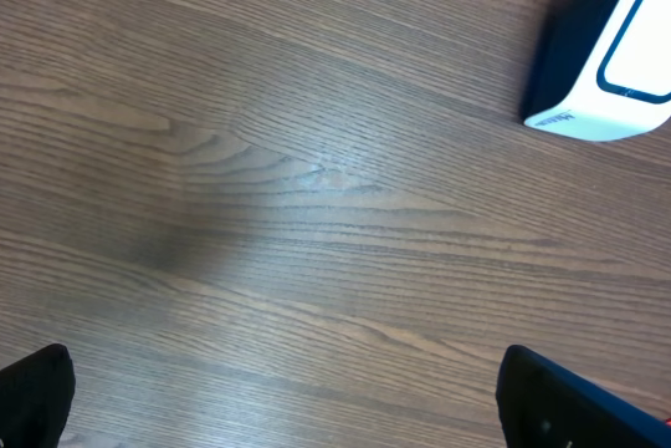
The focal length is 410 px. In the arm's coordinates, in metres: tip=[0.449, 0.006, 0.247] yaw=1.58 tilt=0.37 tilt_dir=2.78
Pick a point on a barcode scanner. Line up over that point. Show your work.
Barcode scanner: at (607, 75)
Going straight down, the gripper lands at: (236, 229)
Error right in the image ≈ 0.271 m
Error up in the image ≈ 0.125 m
Image right, in the arm's axes = (cos(yaw), sin(yaw)) = (cos(1.58), sin(1.58)) = (-0.009, 1.000)
Image up, in the arm's axes = (-sin(yaw), cos(yaw)) = (-1.000, -0.009)
Move = error right × image right + error up × image up = 0.271 × (-0.009, 1.000) + 0.125 × (-1.000, -0.009) = (-0.127, 0.270) m
Target = tip + move = (0.449, 0.006) + (-0.127, 0.270) = (0.322, 0.276) m
Length of the move = √((-0.127)² + 0.270²) = 0.298 m
Lined up already (within 0.02 m)? 0.298 ≥ 0.02, so no
